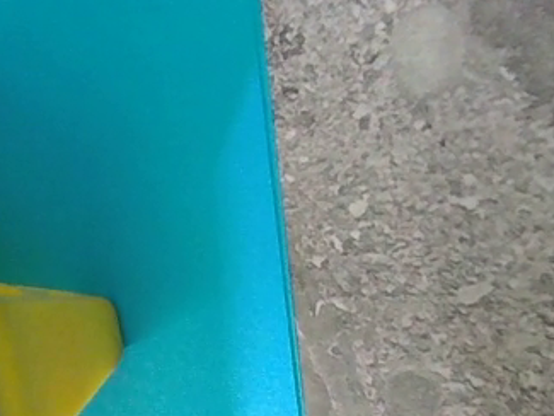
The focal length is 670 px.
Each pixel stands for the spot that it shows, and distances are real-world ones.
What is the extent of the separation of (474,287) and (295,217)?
0.036 m

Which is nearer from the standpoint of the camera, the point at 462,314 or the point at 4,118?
the point at 462,314

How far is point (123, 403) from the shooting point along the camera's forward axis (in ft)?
0.528

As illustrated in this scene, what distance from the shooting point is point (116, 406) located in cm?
16.3

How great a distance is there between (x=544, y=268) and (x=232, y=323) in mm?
67

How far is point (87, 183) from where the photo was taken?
0.511 feet

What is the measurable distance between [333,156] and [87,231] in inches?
2.95

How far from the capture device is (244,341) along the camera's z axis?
0.132 m

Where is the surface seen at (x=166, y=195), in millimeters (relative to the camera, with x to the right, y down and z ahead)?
(-23, -3, 139)

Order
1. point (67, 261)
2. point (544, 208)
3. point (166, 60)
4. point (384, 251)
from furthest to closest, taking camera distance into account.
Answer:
1. point (67, 261)
2. point (166, 60)
3. point (384, 251)
4. point (544, 208)

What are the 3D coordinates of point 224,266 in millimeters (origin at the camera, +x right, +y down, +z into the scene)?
(-10, 12, 131)

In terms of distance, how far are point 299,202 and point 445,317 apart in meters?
0.033

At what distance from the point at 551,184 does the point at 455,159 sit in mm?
14

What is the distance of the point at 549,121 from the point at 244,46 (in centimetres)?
5.6

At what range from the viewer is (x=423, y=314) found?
0.329 ft

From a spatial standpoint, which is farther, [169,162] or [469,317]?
[169,162]

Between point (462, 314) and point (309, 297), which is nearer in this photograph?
point (462, 314)

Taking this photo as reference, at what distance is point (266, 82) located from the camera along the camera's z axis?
0.116 m

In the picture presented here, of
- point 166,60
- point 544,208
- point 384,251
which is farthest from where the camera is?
point 166,60

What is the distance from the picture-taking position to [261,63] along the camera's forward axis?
0.379 ft

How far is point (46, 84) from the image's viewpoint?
0.158m

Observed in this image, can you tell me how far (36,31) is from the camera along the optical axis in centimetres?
15.7

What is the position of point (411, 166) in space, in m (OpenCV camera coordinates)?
(0.020, -0.006, 0.097)
